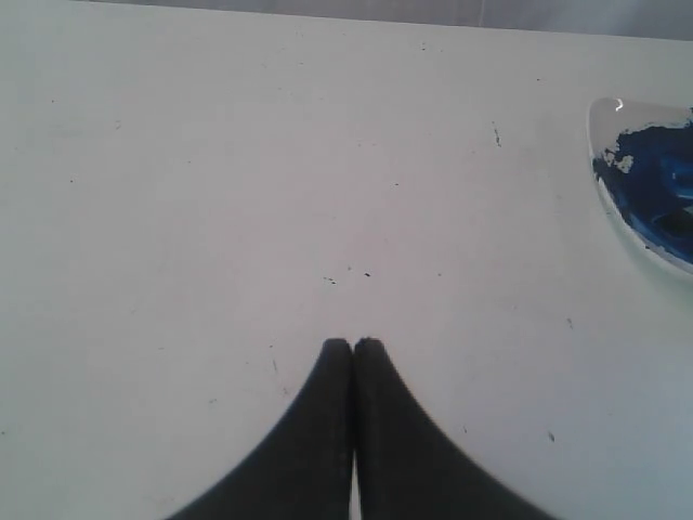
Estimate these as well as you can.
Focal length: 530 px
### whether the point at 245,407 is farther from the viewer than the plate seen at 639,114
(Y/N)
N

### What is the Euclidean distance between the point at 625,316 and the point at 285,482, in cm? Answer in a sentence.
Going straight from the point at 625,316 to the point at 285,482 covers 29.2cm.

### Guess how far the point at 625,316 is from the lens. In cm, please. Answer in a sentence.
The point at 625,316 appears at a camera distance of 30.6cm.

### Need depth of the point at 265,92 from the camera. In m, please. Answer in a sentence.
The distance between the lens and the point at 265,92 is 0.482m.

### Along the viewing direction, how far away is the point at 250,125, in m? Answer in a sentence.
The point at 250,125 is at a depth of 0.441m.

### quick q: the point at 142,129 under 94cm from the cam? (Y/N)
Y

